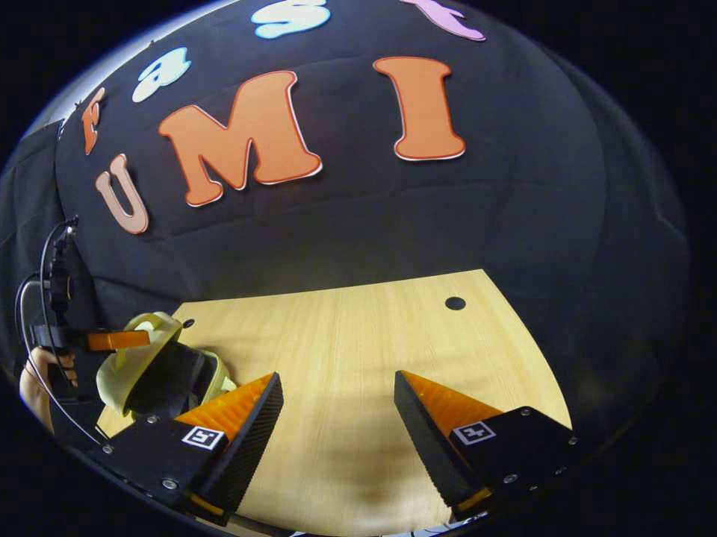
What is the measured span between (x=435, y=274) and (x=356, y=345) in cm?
34.3

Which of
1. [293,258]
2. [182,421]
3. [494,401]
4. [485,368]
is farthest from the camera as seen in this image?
[293,258]

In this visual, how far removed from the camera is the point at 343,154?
45.0cm

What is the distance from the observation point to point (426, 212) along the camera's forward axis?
1.816ft

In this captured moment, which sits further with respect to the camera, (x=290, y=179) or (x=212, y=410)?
(x=290, y=179)

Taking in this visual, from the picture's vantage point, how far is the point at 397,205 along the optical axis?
1.768 feet

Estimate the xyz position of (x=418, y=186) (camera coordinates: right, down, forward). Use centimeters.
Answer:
(14.0, -21.2, 50.6)

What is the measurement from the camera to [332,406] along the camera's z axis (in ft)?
1.250

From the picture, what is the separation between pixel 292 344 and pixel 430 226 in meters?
0.478

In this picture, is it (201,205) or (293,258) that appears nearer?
(201,205)

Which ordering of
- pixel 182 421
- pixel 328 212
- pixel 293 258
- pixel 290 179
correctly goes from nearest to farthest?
pixel 182 421, pixel 290 179, pixel 328 212, pixel 293 258

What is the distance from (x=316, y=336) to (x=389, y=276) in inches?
11.19

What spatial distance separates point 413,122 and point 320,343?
0.599 metres

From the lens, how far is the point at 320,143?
0.430m

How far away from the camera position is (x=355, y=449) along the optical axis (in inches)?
11.47

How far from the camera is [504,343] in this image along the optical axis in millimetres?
433

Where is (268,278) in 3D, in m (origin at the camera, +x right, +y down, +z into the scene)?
(-0.267, 0.033, 0.679)

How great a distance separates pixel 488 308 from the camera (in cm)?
54.1

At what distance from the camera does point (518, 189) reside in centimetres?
49.6

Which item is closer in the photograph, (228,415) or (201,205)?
(228,415)

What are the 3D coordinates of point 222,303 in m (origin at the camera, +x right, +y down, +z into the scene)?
(-0.471, 0.140, 0.735)

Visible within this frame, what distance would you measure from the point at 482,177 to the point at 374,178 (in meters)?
0.267

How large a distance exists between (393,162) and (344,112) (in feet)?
0.531
